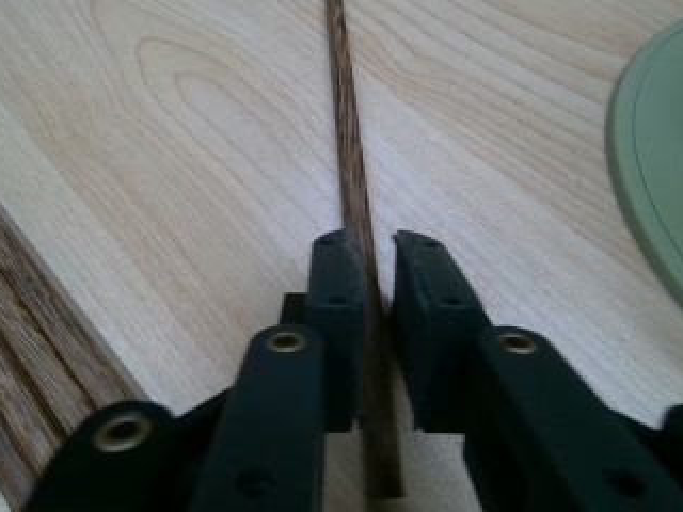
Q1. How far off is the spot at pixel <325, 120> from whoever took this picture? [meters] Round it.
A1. 0.14

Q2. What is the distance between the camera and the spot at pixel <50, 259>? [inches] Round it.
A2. 5

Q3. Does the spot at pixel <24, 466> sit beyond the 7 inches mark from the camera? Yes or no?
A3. no

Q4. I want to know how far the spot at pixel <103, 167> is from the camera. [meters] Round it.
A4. 0.13

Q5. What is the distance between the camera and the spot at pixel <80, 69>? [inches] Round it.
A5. 6

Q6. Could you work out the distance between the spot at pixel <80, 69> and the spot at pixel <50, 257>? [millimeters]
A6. 68

